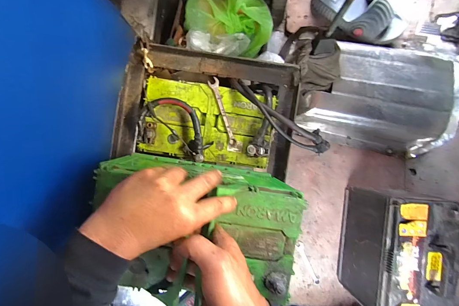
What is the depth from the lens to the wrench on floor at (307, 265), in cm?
79.7
